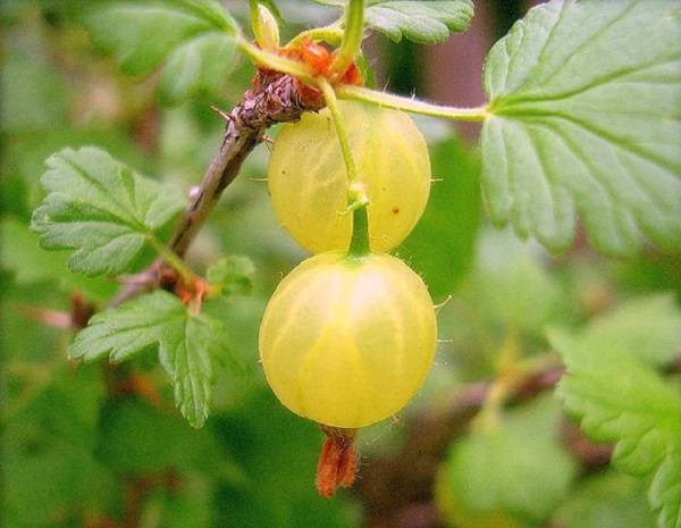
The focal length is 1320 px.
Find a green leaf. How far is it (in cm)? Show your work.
Pixel: (170, 342)
Edges: (93, 317), (233, 363)
Size in the image = sqrt((233 - 93)^2 + (363 - 317)^2) = 147 px
Actual size: about 1.5 cm
Distance from the camera = focal length * actual size / size in the image = 1320 * 1.5 / 147 = 13.5 cm
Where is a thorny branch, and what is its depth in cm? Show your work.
Pixel: (229, 161)
Edges: (116, 304), (293, 77)
Size in the image = sqrt((293 - 116)^2 + (304 - 77)^2) = 288 px
Actual size: about 2.9 cm
Distance from the camera = focal length * actual size / size in the image = 1320 * 2.9 / 288 = 13.3 cm
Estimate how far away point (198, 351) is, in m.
0.137
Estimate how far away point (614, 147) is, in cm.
12.2
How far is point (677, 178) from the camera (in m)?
0.119
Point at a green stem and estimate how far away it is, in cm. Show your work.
Pixel: (353, 177)
Edges: (326, 80), (367, 252)
Size in the image = sqrt((367 - 326)^2 + (252 - 80)^2) = 177 px
Actual size: about 1.6 cm
Distance from the camera = focal length * actual size / size in the image = 1320 * 1.6 / 177 = 11.9 cm
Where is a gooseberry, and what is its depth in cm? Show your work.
Pixel: (349, 338)
Edges: (280, 400), (417, 275)
Size in the image = sqrt((417 - 280)^2 + (400 - 275)^2) = 185 px
Actual size: about 1.7 cm
Distance from the camera = focal length * actual size / size in the image = 1320 * 1.7 / 185 = 12.1 cm
